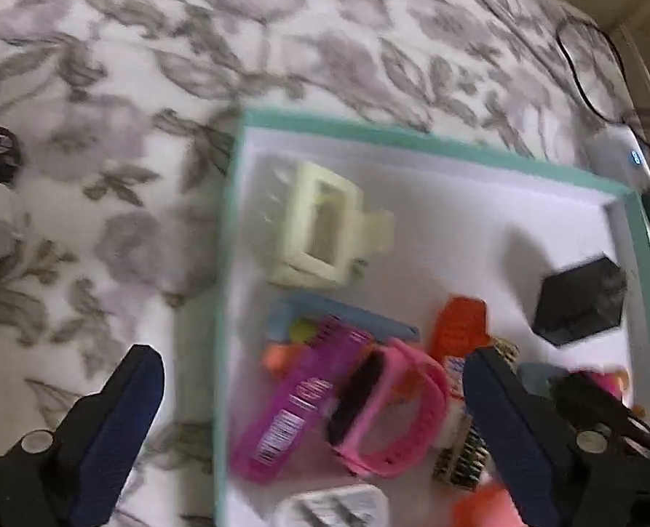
- In this picture, how far from the camera is the point at (258, 159)?
- Roughly 22.6 centimeters.
- Is the point at (352, 469) more remote from the camera than the point at (184, 93)? (yes/no)
- no
- distance camera the point at (568, 478)
- Looks like 6.9 centimeters.
- The point at (592, 54) from the point at (352, 469), distance?
- About 47.3 centimeters apart.
- Quick one: the point at (582, 294) or the point at (592, 54), which is farther out from the camera?
- The farther one is the point at (592, 54).
- For this image, determine the depth of the point at (257, 71).
- Around 24.5 centimeters.
